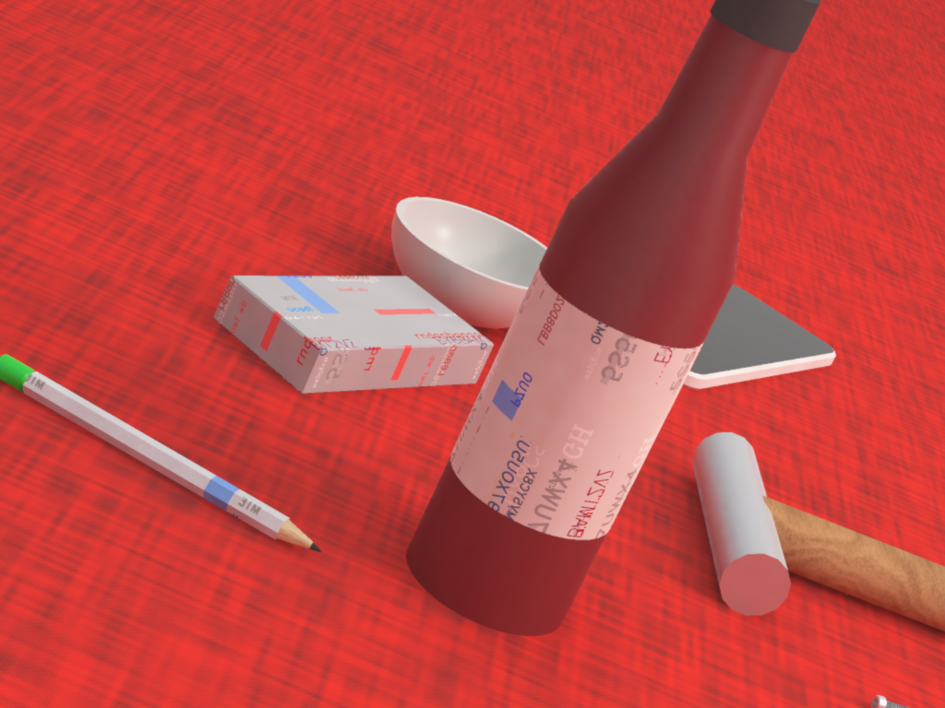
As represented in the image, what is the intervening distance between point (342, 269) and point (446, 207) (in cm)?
6.7

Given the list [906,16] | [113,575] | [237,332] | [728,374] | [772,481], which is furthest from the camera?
[906,16]

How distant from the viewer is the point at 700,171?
67.5 centimetres

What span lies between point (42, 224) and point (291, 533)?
0.228 meters

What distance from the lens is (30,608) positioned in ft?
2.038

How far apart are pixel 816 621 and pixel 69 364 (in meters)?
0.303

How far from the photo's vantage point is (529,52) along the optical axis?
1.498 metres

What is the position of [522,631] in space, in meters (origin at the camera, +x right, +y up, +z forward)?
(0.017, -0.094, 0.728)

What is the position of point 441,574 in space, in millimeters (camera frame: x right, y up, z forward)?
(-10, -74, 725)

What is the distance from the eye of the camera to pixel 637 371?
690mm

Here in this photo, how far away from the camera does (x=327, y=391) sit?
0.841 metres

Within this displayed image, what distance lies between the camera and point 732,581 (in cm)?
81.1

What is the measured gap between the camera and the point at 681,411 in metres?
0.985

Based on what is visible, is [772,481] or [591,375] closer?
[591,375]

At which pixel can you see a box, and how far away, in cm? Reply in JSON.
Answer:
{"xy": [352, 332], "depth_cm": 85.1}

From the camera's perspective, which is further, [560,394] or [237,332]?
[237,332]

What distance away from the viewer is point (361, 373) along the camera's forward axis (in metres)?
0.850

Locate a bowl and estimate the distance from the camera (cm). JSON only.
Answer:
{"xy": [470, 248], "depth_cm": 101.5}

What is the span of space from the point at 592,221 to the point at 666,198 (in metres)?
0.025
